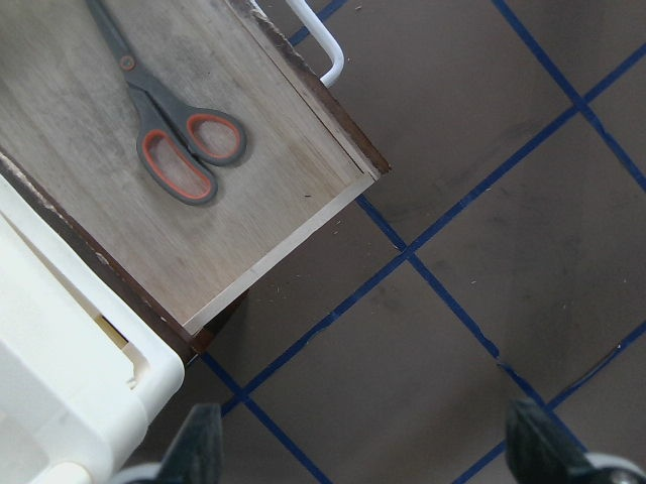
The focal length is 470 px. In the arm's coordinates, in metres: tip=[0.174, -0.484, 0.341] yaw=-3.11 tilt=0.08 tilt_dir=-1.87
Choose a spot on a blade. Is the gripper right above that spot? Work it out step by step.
Blade: pixel (115, 40)
Spot straight below the gripper: (329, 284)
Error right in the picture ≈ -0.165 m
Error up in the picture ≈ 0.211 m
Picture right, in the arm's axes = (cos(yaw), sin(yaw)) = (cos(-3.11), sin(-3.11)) = (-1.000, -0.032)
Picture up, in the arm's axes = (-sin(yaw), cos(yaw)) = (0.032, -1.000)
Move = error right × picture right + error up × picture up = -0.165 × (-1.000, -0.032) + 0.211 × (0.032, -1.000) = (0.172, -0.206) m
Goal = tip + move = (0.174, -0.484) + (0.172, -0.206) = (0.346, -0.690) m
Distance to move = √(0.172² + (-0.206)²) = 0.268 m
Lined up (within 0.02 m)? 0.268 ≥ 0.02, so no
